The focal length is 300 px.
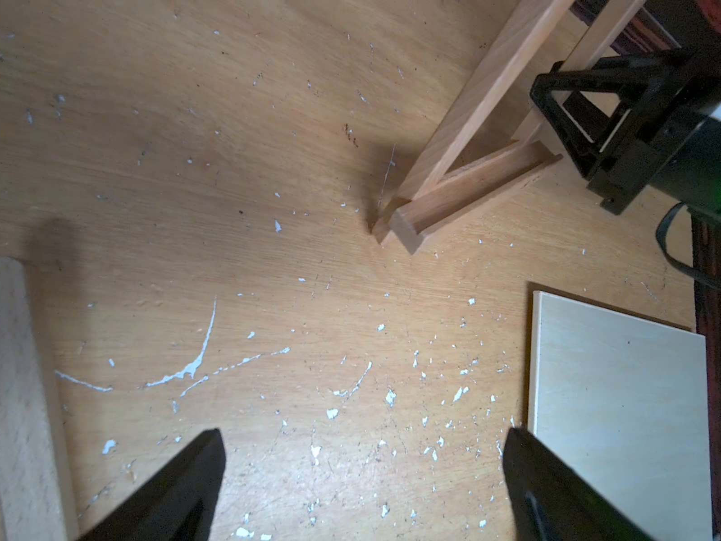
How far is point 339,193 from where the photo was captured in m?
0.237

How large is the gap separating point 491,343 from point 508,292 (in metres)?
0.056

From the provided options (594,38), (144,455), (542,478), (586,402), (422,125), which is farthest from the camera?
(586,402)

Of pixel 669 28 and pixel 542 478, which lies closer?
pixel 542 478

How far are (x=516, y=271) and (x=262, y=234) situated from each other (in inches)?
10.53

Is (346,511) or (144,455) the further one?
(346,511)

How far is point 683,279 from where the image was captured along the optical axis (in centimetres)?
54.1

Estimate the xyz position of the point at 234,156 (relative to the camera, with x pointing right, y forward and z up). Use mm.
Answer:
(-84, 203, 72)

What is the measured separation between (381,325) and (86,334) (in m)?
0.185

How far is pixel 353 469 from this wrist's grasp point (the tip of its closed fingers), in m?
0.157

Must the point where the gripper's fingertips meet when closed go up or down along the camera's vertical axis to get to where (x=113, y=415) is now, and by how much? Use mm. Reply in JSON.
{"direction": "down", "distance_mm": 22}

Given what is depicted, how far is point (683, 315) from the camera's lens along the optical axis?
0.531m

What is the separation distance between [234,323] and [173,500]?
12.8 cm

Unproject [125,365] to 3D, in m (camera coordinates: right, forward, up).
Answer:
(-0.131, 0.167, -0.050)

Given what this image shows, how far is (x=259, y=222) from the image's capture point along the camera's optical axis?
207mm

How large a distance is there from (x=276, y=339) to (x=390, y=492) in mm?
148

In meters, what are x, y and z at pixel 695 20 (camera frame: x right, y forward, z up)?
(0.484, 0.446, 0.339)

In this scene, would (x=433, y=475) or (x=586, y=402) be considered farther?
(x=586, y=402)

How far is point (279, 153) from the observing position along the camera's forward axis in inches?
8.56

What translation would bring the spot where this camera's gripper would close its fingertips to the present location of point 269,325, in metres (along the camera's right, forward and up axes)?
(-0.060, 0.110, 0.016)

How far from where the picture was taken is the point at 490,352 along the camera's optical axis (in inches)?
11.91

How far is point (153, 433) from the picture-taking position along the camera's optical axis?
6.70 inches

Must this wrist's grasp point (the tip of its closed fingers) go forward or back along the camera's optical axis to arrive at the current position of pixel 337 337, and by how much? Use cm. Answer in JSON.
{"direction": "forward", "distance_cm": 13.3}

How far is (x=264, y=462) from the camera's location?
0.644 ft

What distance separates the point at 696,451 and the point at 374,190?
67.0 centimetres

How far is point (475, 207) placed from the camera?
8.44 inches

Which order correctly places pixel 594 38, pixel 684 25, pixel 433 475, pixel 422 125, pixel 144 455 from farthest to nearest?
pixel 684 25 > pixel 422 125 > pixel 433 475 > pixel 594 38 > pixel 144 455
